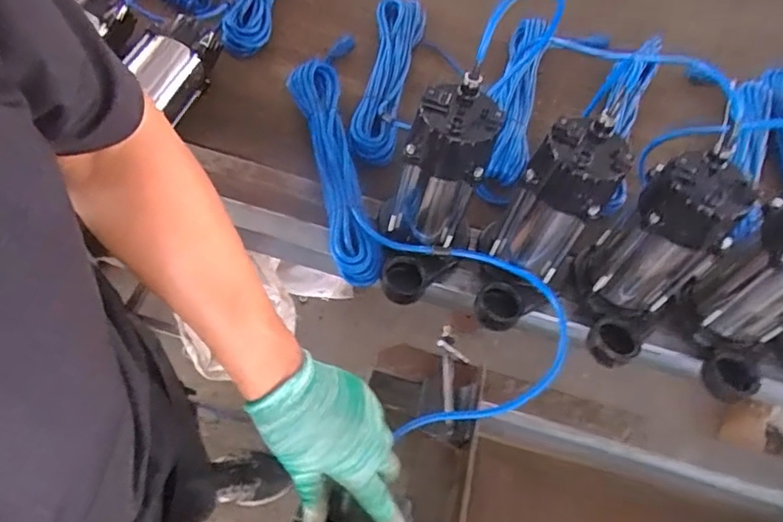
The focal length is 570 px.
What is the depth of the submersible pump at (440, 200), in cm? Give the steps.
Edges: (474, 67), (397, 303)
Actual size ~ 28.6 cm
Size in pixels = sqrt((474 - 397)**2 + (303 - 67)**2) = 248 px
Depth = focal length * actual size / size in pixels = 570 * 28.6 / 248 = 65.7 cm
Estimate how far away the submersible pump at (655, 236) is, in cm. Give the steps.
Edges: (735, 165), (586, 345)
Actual size ~ 26.3 cm
Size in pixels = sqrt((735 - 586)**2 + (345 - 165)**2) = 234 px
Depth = focal length * actual size / size in pixels = 570 * 26.3 / 234 = 64.1 cm
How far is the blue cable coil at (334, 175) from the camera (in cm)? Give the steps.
Edges: (336, 40), (369, 286)
Actual size ~ 34.8 cm
Size in pixels = sqrt((369 - 336)**2 + (286 - 40)**2) = 248 px
Depth = focal length * actual size / size in pixels = 570 * 34.8 / 248 = 80.0 cm
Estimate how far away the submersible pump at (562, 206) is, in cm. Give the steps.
Edges: (611, 116), (480, 323)
Actual size ~ 27.7 cm
Size in pixels = sqrt((611 - 480)**2 + (323 - 116)**2) = 245 px
Depth = focal length * actual size / size in pixels = 570 * 27.7 / 245 = 64.4 cm
